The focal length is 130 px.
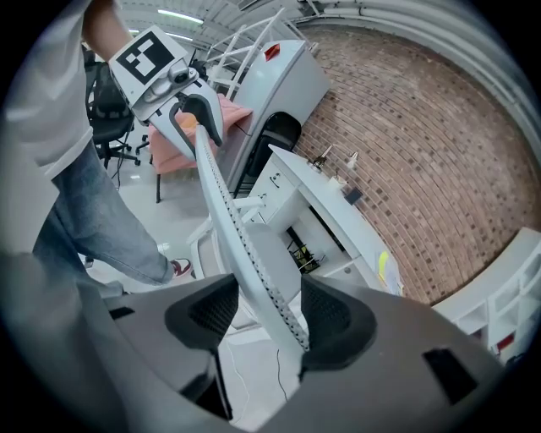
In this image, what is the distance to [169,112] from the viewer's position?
11.8cm

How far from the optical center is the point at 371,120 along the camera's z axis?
765 mm

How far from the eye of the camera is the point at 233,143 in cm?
105.5

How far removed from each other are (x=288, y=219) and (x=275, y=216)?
0.274m

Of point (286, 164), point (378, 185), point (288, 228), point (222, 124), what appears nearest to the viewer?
point (222, 124)

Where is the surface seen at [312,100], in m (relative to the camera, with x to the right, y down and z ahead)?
(0.377, -1.050, 0.920)

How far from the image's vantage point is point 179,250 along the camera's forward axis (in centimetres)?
77.4

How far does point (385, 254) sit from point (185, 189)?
161.4 cm

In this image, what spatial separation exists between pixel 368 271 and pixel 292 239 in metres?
0.978

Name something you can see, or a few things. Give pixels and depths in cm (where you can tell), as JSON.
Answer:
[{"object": "backrest", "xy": [224, 212]}, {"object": "white desk", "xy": [338, 204], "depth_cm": 74.8}]

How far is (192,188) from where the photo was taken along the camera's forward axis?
3.805 ft

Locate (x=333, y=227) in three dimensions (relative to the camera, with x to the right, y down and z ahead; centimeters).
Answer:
(31.6, 7.4, 61.1)

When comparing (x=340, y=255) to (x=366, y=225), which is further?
(x=340, y=255)

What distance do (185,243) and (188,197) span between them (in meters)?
0.468

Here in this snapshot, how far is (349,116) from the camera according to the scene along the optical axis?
881 mm

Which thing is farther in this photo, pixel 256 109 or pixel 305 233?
pixel 305 233

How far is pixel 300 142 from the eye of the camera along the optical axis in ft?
4.156

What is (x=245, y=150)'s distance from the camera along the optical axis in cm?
105.3
